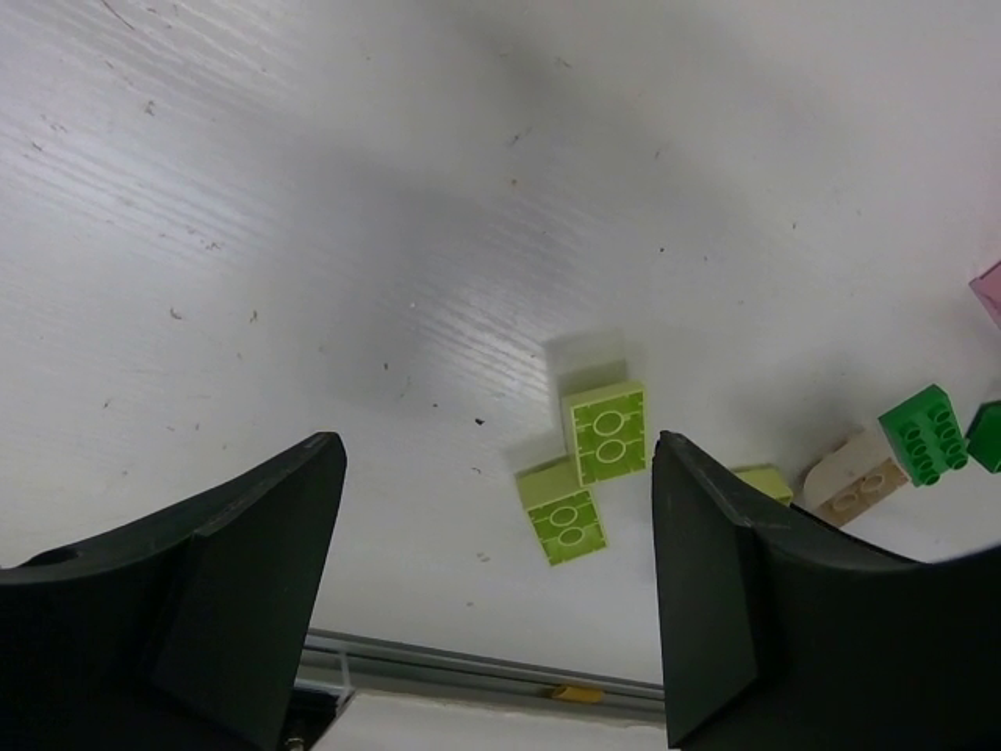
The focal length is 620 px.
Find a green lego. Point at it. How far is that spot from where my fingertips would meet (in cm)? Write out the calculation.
Where the fingertips would meet: pixel (475, 450), depth ≈ 14.9 cm
Green lego: pixel (602, 418), depth ≈ 25.1 cm
Forward = object depth - fingertip depth = 25.1 - 14.9 = 10.2 cm
Right of the fingertips ≈ 4.8 cm
Down from the fingertips ≈ -0.1 cm
Distance = √(forward² + right² + down²) = √(10.2² + 4.8² + (-0.1)²) = 11.3 cm
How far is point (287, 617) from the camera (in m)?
0.116
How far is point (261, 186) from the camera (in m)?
0.193
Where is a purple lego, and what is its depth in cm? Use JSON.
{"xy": [986, 285], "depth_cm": 26.8}
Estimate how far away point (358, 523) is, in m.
0.290
